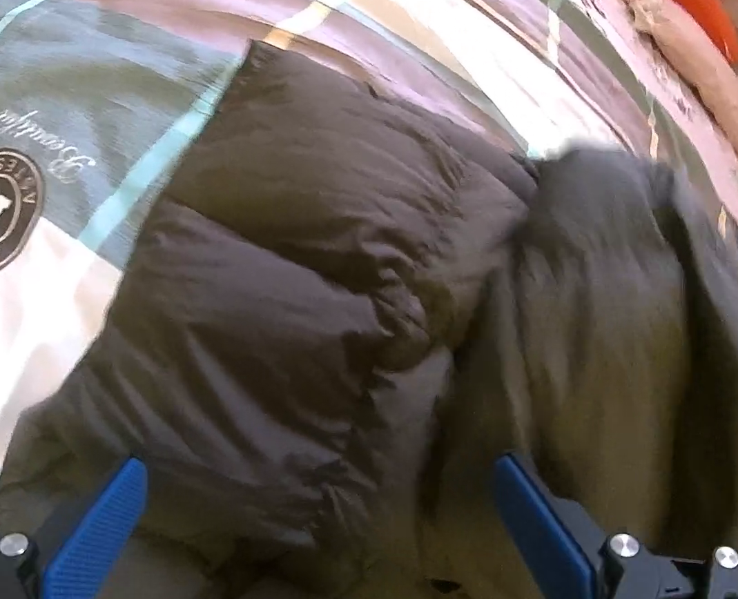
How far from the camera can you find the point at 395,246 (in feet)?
0.595

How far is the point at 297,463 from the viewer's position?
16.3 cm

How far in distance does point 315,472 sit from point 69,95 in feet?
0.864

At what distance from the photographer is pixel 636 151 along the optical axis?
43.4 cm

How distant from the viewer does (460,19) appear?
1.146ft

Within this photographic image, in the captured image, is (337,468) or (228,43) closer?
(337,468)

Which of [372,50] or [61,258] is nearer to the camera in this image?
[61,258]

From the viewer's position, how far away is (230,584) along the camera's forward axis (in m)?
0.168

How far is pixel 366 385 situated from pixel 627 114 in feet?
1.740

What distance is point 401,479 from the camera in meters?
0.161

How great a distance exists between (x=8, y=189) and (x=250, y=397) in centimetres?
18.9

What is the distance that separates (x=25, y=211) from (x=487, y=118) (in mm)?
333

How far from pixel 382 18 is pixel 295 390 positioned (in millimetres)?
314

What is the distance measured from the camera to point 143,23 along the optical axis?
0.225m

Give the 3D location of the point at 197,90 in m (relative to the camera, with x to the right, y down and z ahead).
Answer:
(-0.103, -0.134, 0.228)

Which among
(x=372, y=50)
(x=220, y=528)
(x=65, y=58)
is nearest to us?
(x=220, y=528)

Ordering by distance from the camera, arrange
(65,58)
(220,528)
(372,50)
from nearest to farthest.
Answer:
(220,528) → (65,58) → (372,50)

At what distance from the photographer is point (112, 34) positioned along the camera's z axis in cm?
21.4

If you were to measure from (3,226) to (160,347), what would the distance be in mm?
133

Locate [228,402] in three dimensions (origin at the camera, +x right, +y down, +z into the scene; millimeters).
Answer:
(-55, 41, 158)

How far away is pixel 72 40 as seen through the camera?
7.94 inches

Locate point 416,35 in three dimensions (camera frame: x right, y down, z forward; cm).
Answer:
(4.7, -22.8, 31.6)

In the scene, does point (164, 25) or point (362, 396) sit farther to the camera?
point (164, 25)
